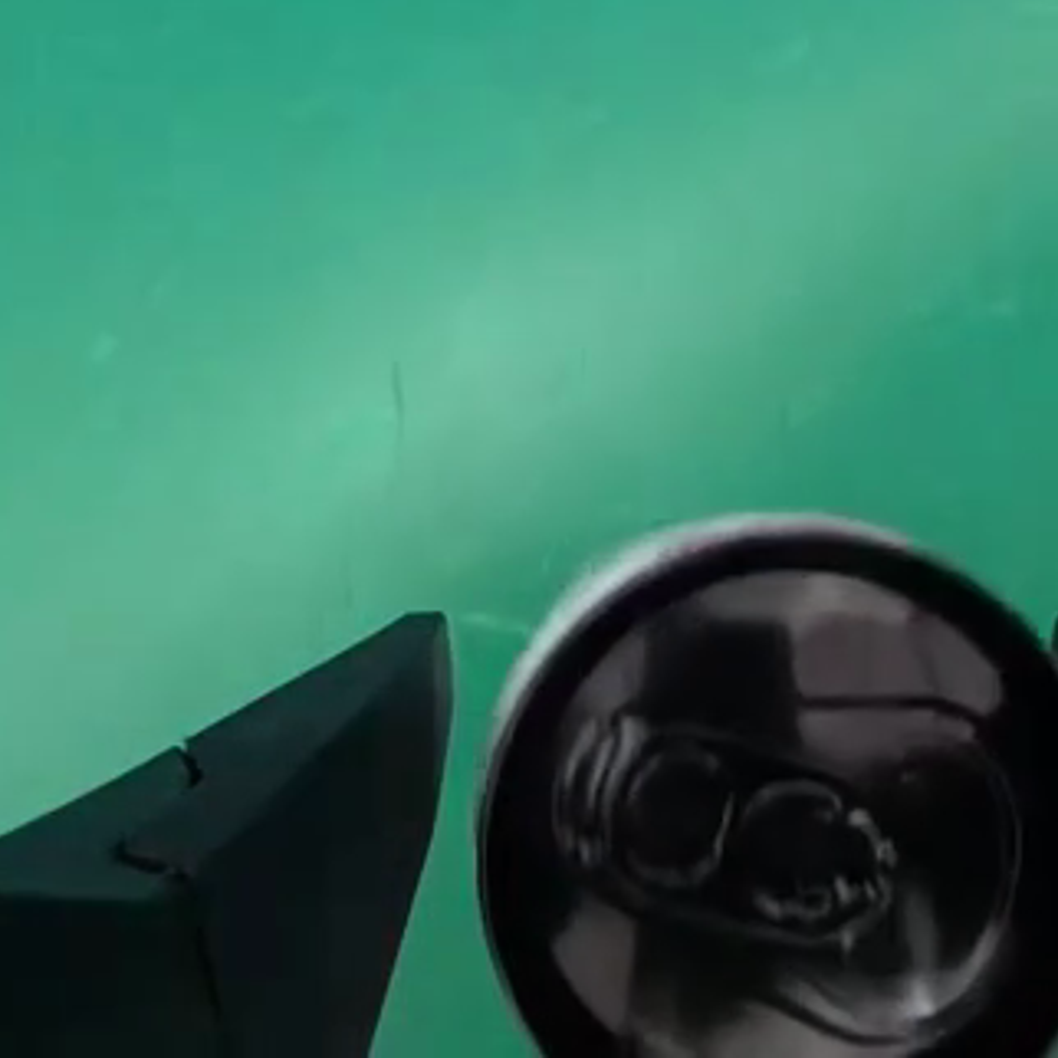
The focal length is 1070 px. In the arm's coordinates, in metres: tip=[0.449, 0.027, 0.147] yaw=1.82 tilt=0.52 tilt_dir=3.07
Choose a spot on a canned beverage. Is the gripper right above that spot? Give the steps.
Canned beverage: at (793, 862)
Where the gripper would land: (752, 662)
Gap right in the image ≈ -0.001 m
Gap up in the image ≈ -0.016 m
Image right, in the arm's axes = (cos(yaw), sin(yaw)) = (cos(1.82), sin(1.82)) = (-0.247, 0.969)
Image up, in the arm's axes = (-sin(yaw), cos(yaw)) = (-0.969, -0.247)
Move = gap right · image right + gap up · image up = -0.001 · (-0.247, 0.969) + (-0.016) · (-0.969, -0.247) = (0.016, 0.003) m
Goal = tip + move = (0.449, 0.027) + (0.016, 0.003) = (0.465, 0.030) m
Length of the move = √(0.016² + 0.003²) = 0.016 m
Lined up (within 0.02 m)? 0.016 < 0.02, so yes
